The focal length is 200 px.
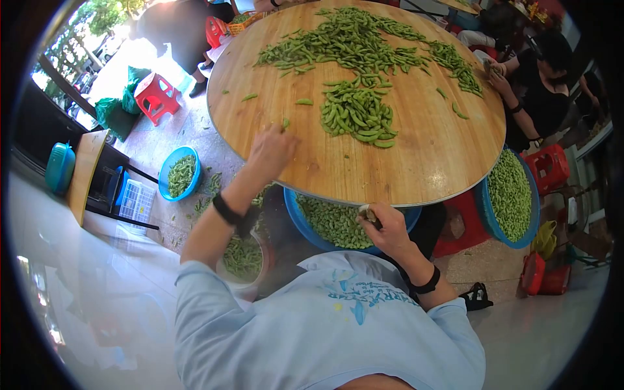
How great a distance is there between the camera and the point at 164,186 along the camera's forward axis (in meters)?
1.17

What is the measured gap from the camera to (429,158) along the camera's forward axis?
0.42 meters

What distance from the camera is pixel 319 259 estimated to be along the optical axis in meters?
0.44

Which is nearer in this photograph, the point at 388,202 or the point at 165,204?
the point at 388,202

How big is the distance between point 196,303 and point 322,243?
1.281ft

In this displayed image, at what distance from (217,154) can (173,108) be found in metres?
0.93

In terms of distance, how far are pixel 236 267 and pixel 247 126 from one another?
75.3 centimetres

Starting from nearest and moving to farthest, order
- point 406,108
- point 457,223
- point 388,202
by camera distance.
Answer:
point 388,202
point 406,108
point 457,223

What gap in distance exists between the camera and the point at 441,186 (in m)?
0.39

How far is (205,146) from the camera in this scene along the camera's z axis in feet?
4.56

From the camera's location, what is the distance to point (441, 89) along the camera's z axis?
1.565 feet

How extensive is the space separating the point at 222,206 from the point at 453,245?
1108mm

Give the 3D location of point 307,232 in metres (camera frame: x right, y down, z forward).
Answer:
(-0.021, 0.124, 0.549)

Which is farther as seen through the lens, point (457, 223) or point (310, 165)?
point (457, 223)

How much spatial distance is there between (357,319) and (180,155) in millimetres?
1680

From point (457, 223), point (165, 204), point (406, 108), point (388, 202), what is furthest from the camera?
point (165, 204)

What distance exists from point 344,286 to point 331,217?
0.27 meters

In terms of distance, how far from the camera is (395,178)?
41.2cm

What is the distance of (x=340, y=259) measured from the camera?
0.43m

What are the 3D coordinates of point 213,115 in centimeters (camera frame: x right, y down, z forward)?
(-30.1, -21.5, 51.1)

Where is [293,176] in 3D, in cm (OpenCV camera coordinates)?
(-4.7, -2.4, 43.2)

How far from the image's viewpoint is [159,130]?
151.0 centimetres
